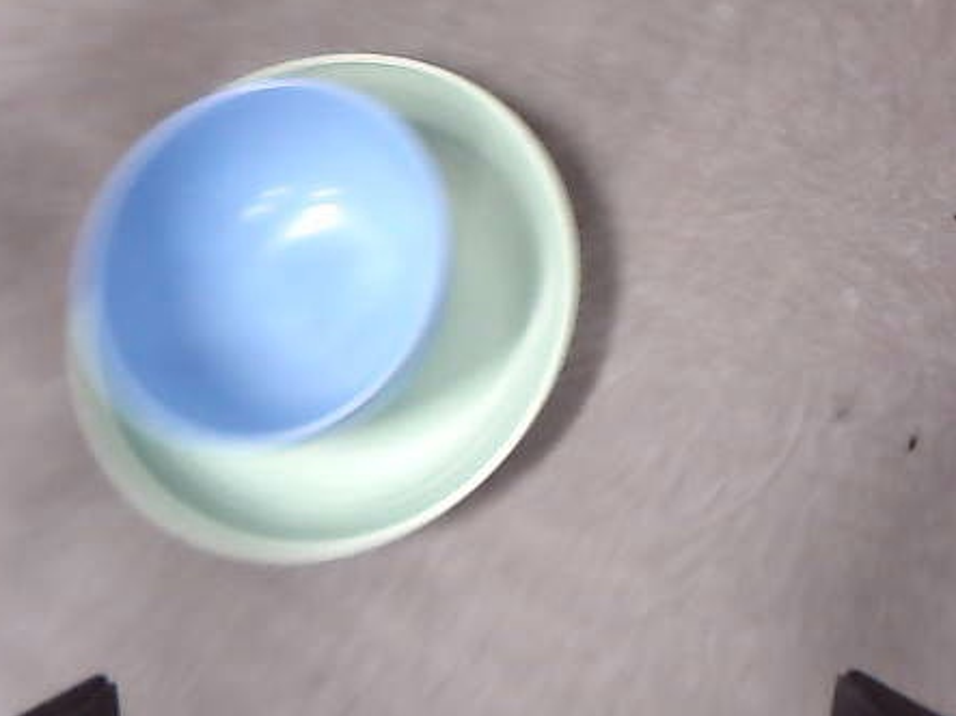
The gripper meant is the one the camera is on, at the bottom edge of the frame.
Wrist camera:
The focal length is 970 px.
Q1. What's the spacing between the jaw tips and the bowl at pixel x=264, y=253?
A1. 11.7 inches

